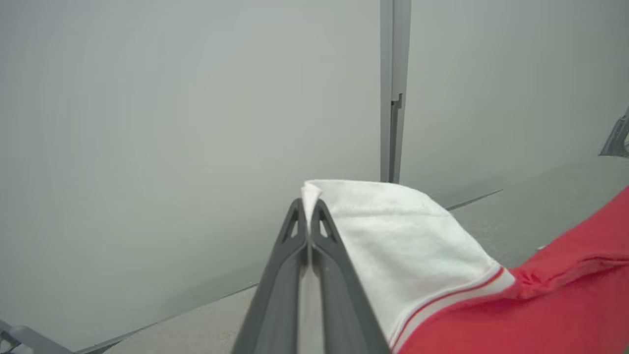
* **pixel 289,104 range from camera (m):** 0.417
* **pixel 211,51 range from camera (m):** 0.343
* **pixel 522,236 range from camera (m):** 0.350
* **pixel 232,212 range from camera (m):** 0.489
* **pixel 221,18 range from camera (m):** 0.327
